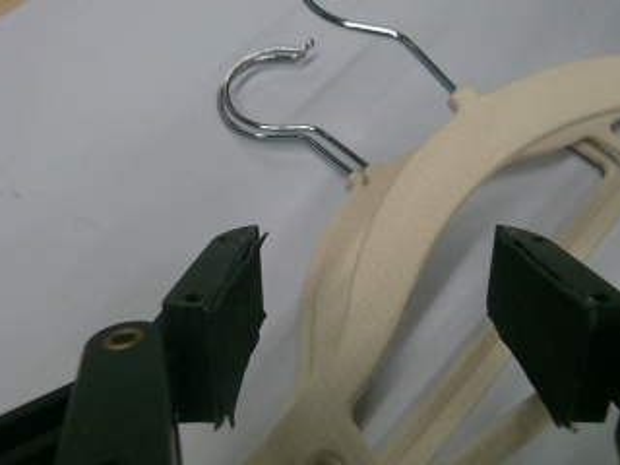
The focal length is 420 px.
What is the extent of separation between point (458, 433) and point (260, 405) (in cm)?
5.9

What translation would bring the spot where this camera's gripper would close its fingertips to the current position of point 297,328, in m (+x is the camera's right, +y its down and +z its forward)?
(-0.020, 0.024, 0.025)

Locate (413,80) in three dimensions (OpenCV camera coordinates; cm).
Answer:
(4.6, -6.7, 18.2)

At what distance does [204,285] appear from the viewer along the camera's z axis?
0.248 feet

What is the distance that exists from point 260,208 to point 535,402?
0.366 feet

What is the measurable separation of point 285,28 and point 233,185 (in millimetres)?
89

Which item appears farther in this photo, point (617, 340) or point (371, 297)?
point (371, 297)

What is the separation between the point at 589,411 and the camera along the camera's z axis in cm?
6.8

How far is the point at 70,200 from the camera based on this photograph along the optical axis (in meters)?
0.165

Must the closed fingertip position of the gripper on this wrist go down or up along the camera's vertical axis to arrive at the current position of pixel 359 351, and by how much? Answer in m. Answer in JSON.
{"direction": "down", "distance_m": 0.021}

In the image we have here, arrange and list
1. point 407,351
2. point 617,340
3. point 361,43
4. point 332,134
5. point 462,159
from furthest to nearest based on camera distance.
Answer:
point 361,43 > point 332,134 > point 407,351 > point 462,159 > point 617,340

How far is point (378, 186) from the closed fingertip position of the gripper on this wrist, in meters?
0.048

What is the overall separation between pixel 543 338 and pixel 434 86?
13.4 centimetres

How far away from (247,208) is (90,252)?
0.058 meters

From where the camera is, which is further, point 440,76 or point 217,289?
point 440,76

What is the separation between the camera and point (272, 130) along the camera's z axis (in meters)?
0.174

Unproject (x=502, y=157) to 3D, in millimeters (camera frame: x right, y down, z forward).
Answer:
(57, -22, 120)

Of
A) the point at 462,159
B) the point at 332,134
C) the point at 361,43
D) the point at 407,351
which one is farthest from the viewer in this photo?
the point at 361,43

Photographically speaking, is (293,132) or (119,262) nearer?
(119,262)

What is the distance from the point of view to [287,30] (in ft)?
0.657

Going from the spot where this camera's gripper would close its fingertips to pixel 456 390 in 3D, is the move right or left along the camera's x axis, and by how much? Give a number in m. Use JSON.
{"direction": "right", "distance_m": 0.029}

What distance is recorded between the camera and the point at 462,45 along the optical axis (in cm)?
19.0

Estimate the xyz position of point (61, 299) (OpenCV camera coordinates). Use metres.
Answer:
(-0.085, 0.023, 0.147)

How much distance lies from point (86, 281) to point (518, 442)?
14.8 cm

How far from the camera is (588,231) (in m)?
0.146

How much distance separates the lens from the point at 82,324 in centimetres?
14.3

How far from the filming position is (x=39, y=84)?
0.633ft
